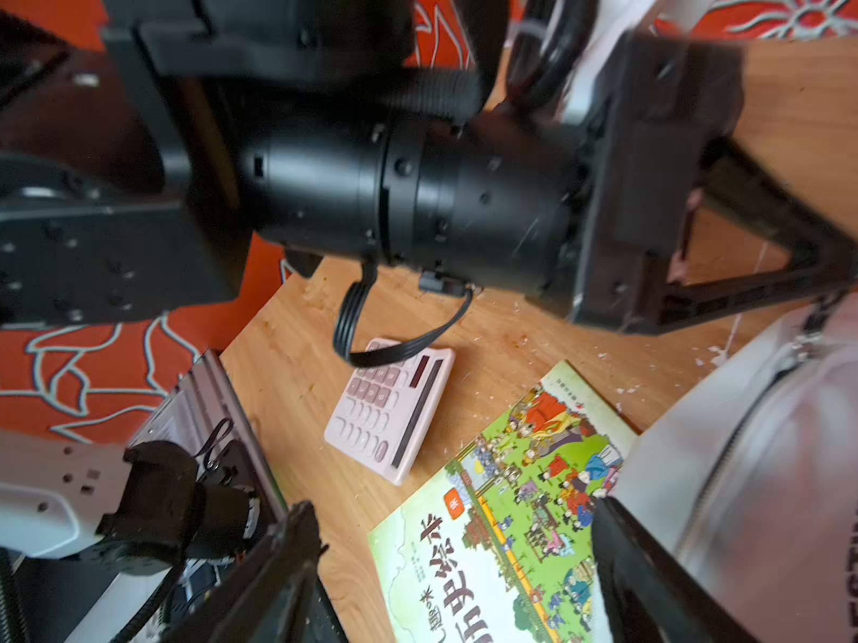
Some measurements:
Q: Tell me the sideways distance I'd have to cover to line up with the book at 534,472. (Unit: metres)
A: 0.064 m right
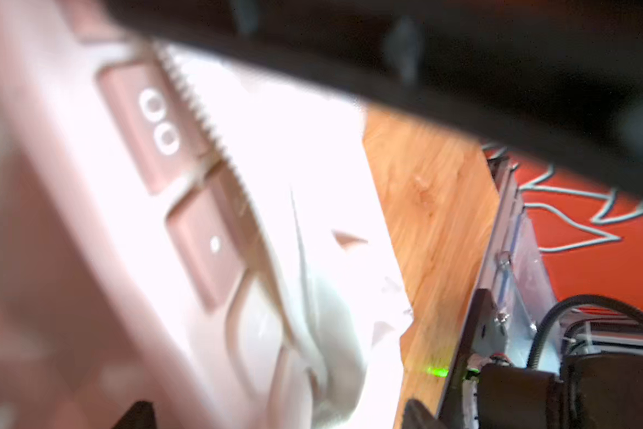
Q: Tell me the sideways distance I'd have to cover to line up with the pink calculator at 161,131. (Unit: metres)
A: 0.018 m left
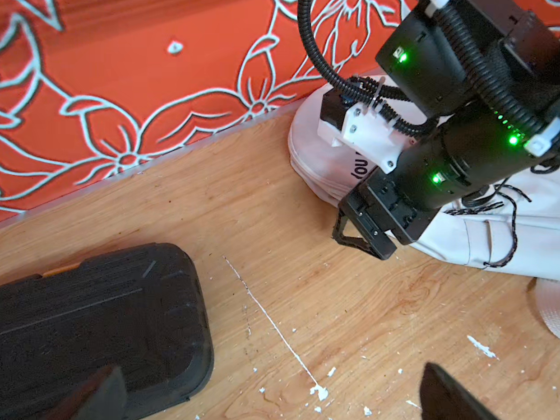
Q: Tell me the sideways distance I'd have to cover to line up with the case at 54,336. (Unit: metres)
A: 0.185 m left
